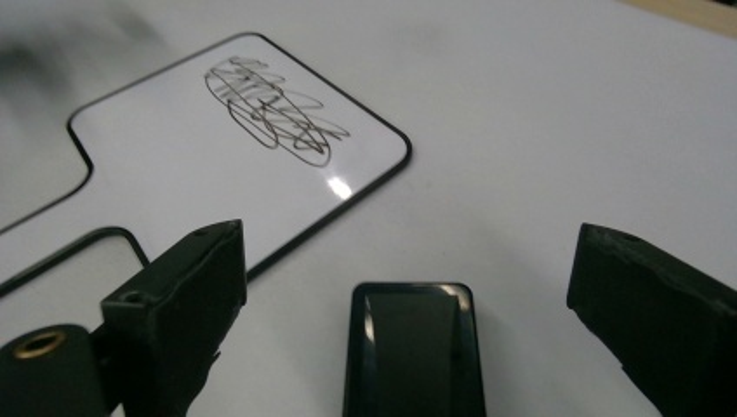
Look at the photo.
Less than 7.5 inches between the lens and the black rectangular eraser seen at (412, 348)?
yes
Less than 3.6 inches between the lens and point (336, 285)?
no
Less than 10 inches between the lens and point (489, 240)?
yes
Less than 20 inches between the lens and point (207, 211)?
yes
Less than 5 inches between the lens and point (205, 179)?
no
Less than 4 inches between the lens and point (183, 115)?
no
